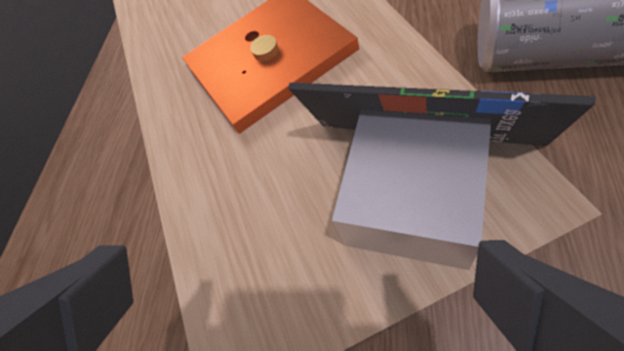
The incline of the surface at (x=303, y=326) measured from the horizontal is 0°.
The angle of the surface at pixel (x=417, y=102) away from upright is 18°.
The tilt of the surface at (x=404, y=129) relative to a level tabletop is 0°.
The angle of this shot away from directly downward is 32°.
